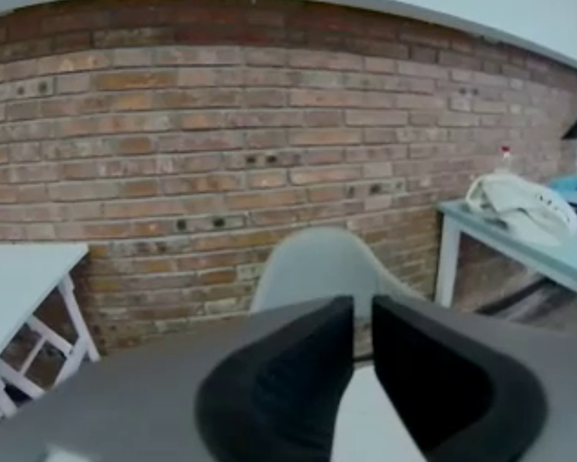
- Give the depth of the surface at (234, 205) relative to the camera.
- 82.9 cm
- If I'm looking through this camera, how far away is the surface at (254, 216)?
- 85.1 cm
- At what distance from the camera does the surface at (128, 128) appear?
- 69.7 cm
